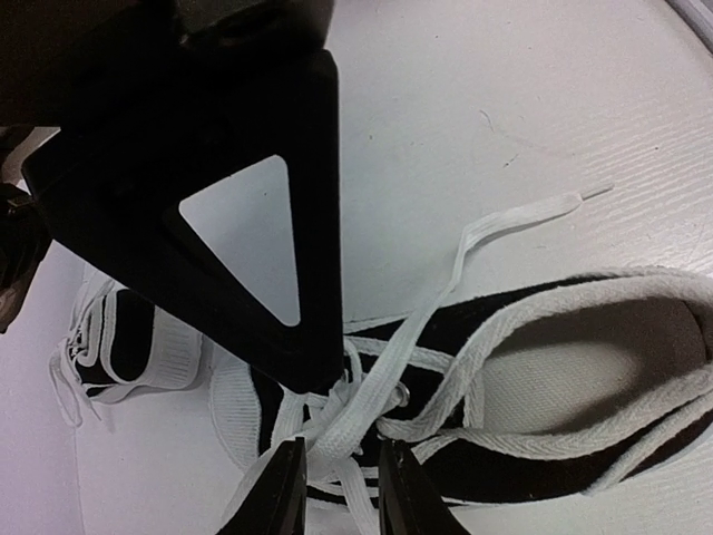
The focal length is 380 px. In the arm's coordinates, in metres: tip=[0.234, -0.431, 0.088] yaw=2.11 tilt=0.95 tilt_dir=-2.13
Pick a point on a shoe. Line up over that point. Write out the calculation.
Shoe: at (565, 387)
Where the gripper would land: (447, 427)
Gap right in the picture ≈ 0.056 m
Gap up in the picture ≈ 0.014 m
Picture right, in the arm's axes = (cos(yaw), sin(yaw)) = (cos(2.11), sin(2.11)) = (-0.513, 0.858)
Picture up, in the arm's axes = (-sin(yaw), cos(yaw)) = (-0.858, -0.513)
Move = gap right × picture right + gap up × picture up = 0.056 × (-0.513, 0.858) + 0.014 × (-0.858, -0.513) = (-0.041, 0.041) m
Goal = tip + move = (0.234, -0.431) + (-0.041, 0.041) = (0.193, -0.390) m
Length of the move = √((-0.041)² + 0.041²) = 0.058 m
Already lined up (within 0.02 m)? 0.058 ≥ 0.02, so no
